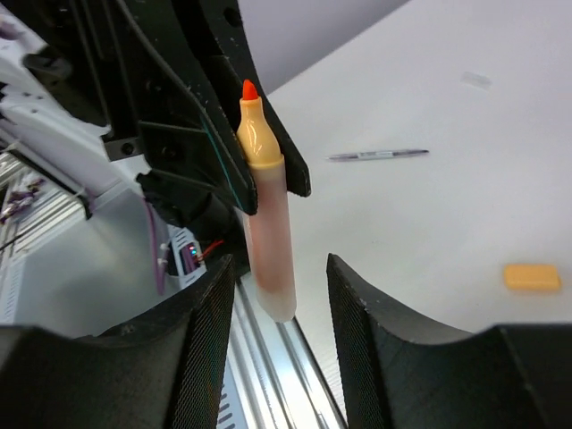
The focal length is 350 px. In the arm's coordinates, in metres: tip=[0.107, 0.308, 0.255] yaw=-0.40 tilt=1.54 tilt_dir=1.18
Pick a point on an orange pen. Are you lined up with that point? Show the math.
Orange pen: pixel (266, 228)
Spot straight below the gripper: (279, 264)
Error right in the picture ≈ 0.005 m, after correcting for the viewing angle (in raw pixels, the point is left of the landing spot)
Error up in the picture ≈ 0.002 m
Picture right, in the arm's axes = (cos(yaw), sin(yaw)) = (cos(-0.40), sin(-0.40)) = (0.921, -0.389)
Picture up, in the arm's axes = (-sin(yaw), cos(yaw)) = (0.389, 0.921)
Move = error right × picture right + error up × picture up = 0.005 × (0.921, -0.389) + 0.002 × (0.389, 0.921) = (0.005, 0.000) m
Goal = tip + move = (0.107, 0.308) + (0.005, 0.000) = (0.112, 0.308) m
Length of the move = √(0.005² + 0.000²) = 0.005 m
Lined up (within 0.02 m)? 0.005 < 0.02, so yes
